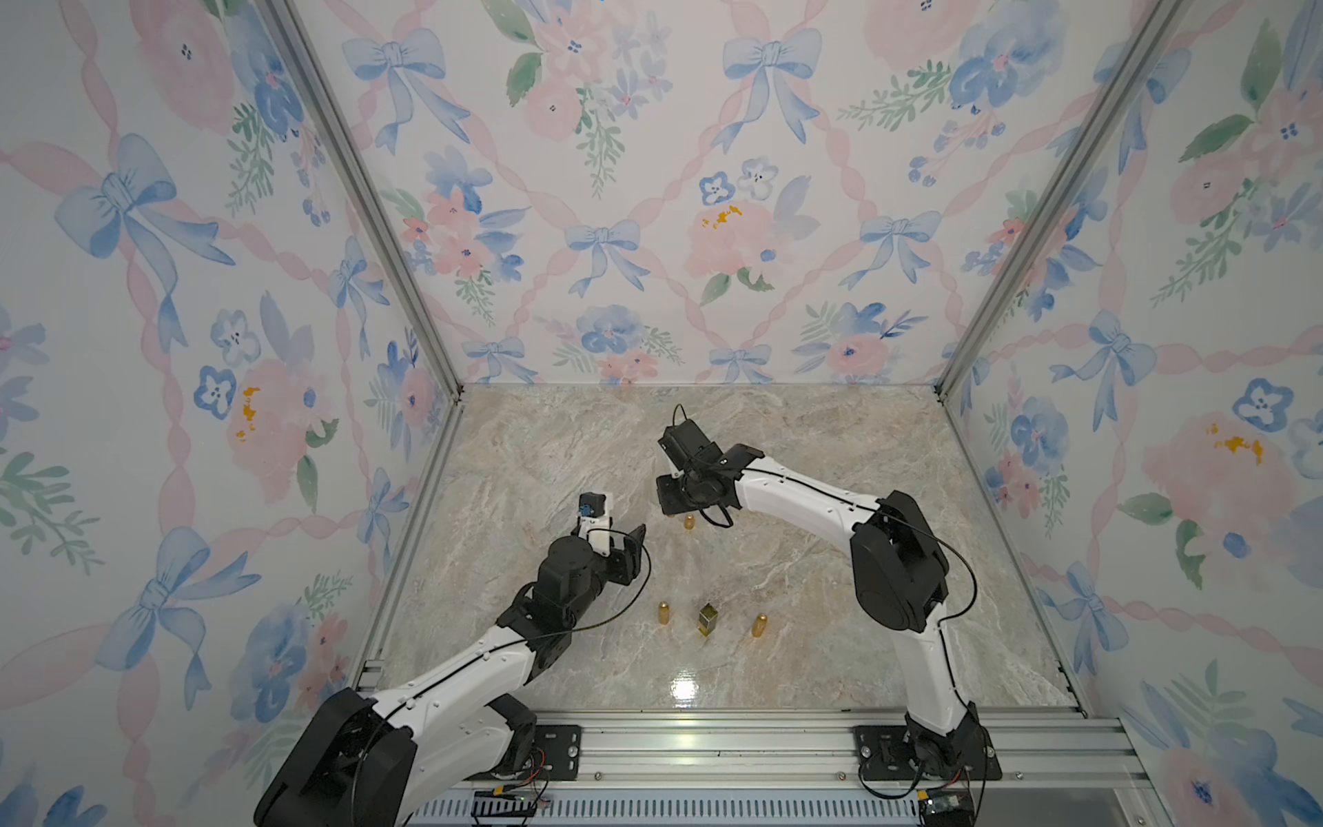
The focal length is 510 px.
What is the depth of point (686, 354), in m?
1.205
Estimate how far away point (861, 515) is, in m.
0.567
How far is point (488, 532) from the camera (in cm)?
99.2
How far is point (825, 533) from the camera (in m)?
0.592
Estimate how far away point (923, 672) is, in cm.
60.3
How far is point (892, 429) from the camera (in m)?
1.160
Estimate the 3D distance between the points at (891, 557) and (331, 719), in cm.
53.9
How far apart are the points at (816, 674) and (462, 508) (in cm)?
72.0
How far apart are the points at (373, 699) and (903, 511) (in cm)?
54.7
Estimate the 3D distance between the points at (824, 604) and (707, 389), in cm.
56.2
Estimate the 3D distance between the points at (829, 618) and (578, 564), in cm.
49.1
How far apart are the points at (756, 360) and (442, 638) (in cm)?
86.2
